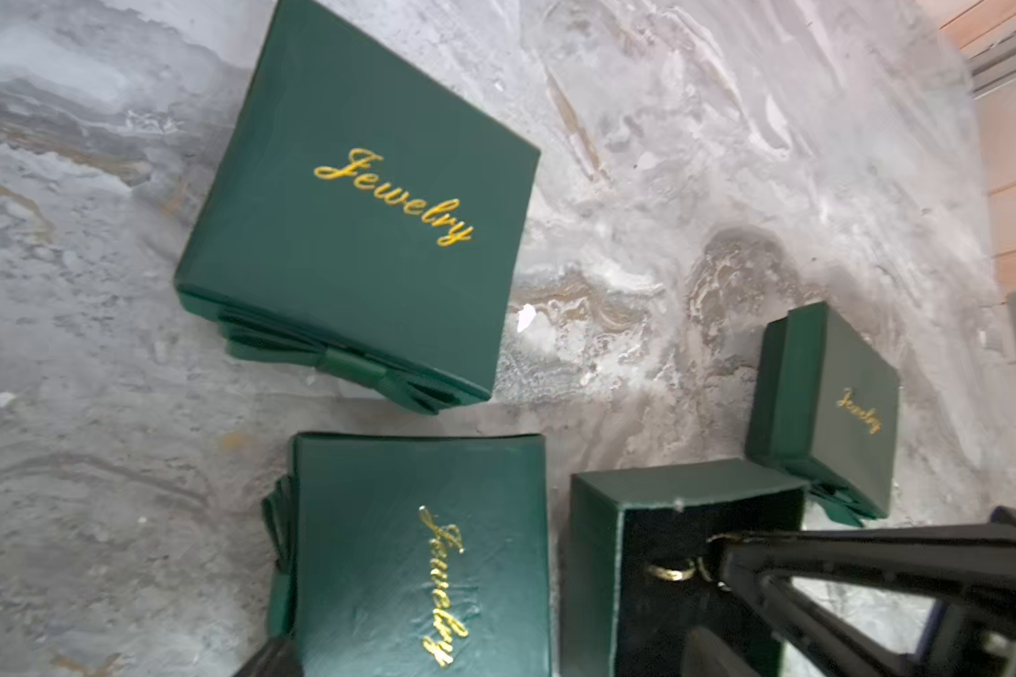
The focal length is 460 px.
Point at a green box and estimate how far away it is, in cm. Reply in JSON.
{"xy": [822, 432], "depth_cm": 22.5}
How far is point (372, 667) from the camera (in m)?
0.126
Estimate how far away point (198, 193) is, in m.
0.136
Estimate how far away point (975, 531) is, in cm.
13.8
